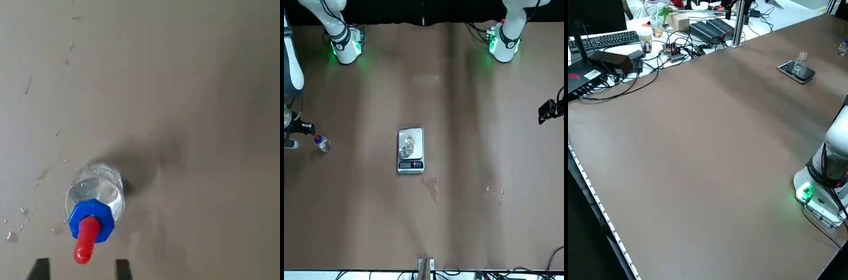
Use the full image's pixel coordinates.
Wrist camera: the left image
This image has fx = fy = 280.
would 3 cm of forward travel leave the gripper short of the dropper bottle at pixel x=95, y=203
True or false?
true
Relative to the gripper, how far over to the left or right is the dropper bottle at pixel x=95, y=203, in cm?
right by 0.5 cm
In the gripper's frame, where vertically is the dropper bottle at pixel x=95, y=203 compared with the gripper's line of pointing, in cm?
up by 2.5 cm
